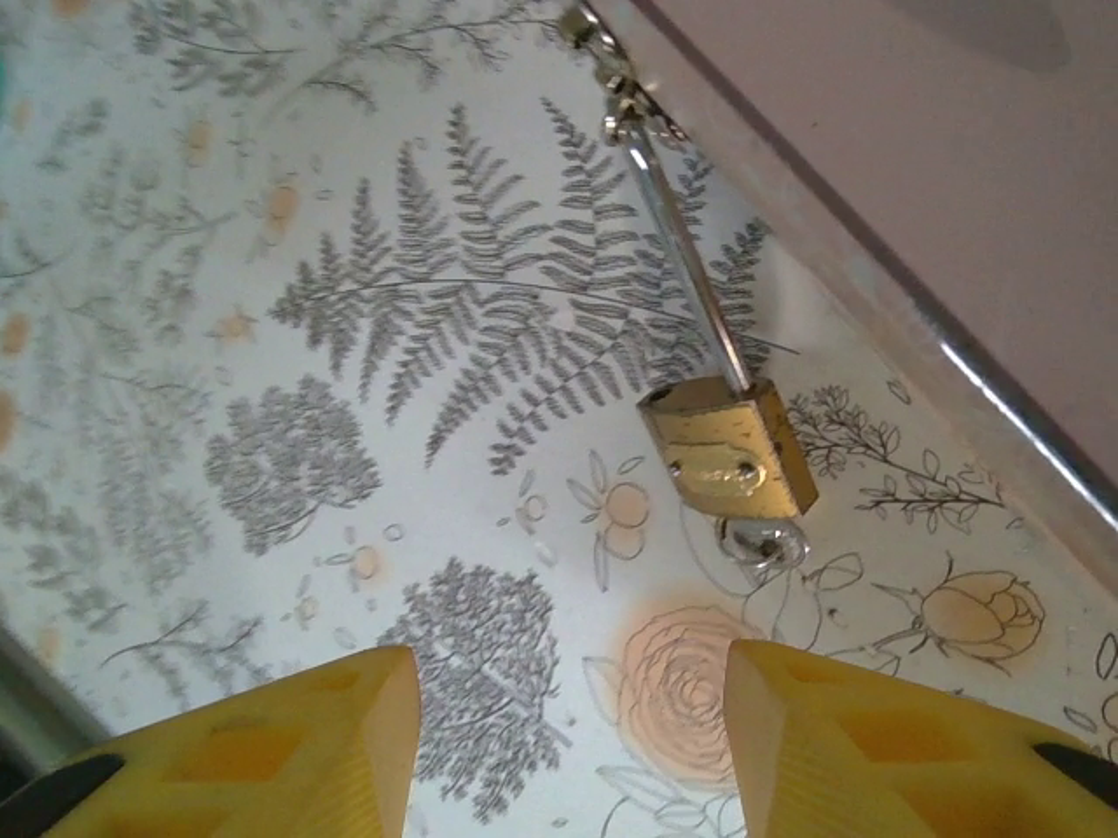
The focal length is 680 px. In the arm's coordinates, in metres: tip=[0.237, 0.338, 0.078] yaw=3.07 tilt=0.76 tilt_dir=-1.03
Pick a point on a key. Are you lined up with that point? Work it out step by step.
Key: at (764, 538)
Where the gripper would land if it went straight down: (707, 622)
Error right in the image ≈ 0.014 m
Error up in the image ≈ 0.018 m
Image right, in the arm's axes = (cos(yaw), sin(yaw)) = (cos(3.07), sin(3.07)) = (-0.997, 0.072)
Image up, in the arm's axes = (-sin(yaw), cos(yaw)) = (-0.072, -0.997)
Move = error right * image right + error up * image up = 0.014 * (-0.997, 0.072) + 0.018 * (-0.072, -0.997) = (-0.015, -0.017) m
Goal = tip + move = (0.237, 0.338) + (-0.015, -0.017) = (0.222, 0.321) m
Distance to move = sqrt((-0.015)^2 + (-0.017)^2) = 0.023 m
Lined up (within 0.02 m)? 0.023 >= 0.02, so no
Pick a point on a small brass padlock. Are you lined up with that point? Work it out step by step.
Small brass padlock: at (725, 449)
Where the gripper would land if it went straight down: (707, 622)
Error right in the image ≈ 0.013 m
Error up in the image ≈ 0.035 m
Image right, in the arm's axes = (cos(yaw), sin(yaw)) = (cos(3.07), sin(3.07)) = (-0.997, 0.072)
Image up, in the arm's axes = (-sin(yaw), cos(yaw)) = (-0.072, -0.997)
Move = error right * image right + error up * image up = 0.013 * (-0.997, 0.072) + 0.035 * (-0.072, -0.997) = (-0.015, -0.034) m
Goal = tip + move = (0.237, 0.338) + (-0.015, -0.034) = (0.222, 0.304) m
Distance to move = sqrt((-0.015)^2 + (-0.034)^2) = 0.037 m
Lined up (within 0.02 m)? 0.037 >= 0.02, so no
